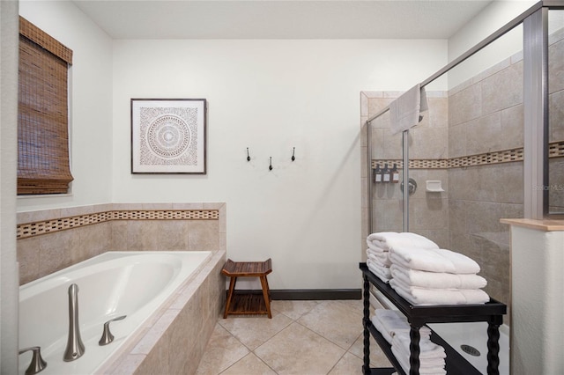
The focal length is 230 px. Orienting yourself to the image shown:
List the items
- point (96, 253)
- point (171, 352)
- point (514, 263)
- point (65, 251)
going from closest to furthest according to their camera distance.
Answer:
point (514, 263) < point (171, 352) < point (65, 251) < point (96, 253)

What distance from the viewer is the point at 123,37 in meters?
2.15

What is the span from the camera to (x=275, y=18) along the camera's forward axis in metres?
1.91

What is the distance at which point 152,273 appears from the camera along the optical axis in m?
1.82

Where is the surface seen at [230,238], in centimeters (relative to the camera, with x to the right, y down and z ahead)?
(-50, 50, 220)

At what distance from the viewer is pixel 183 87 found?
7.15 ft

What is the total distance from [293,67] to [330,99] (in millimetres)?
471

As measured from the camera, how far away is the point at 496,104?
149cm

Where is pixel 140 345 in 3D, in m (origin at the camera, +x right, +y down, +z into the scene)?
(-0.57, 0.64, 0.92)

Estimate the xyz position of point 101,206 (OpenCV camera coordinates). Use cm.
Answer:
(-160, 17, 202)

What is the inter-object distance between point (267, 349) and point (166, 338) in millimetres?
794

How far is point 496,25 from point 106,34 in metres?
3.27

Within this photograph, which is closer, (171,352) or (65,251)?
(171,352)

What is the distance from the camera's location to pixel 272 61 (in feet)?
7.20

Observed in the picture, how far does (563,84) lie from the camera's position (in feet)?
3.74

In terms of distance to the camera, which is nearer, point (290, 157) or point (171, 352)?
point (171, 352)

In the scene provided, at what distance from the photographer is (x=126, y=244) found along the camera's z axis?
7.06 ft

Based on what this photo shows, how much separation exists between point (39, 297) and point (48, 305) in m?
0.08

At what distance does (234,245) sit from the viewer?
2.20 m

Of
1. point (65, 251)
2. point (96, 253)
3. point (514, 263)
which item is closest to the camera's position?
point (514, 263)

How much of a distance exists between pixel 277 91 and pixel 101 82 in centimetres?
157

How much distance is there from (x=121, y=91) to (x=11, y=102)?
2167mm
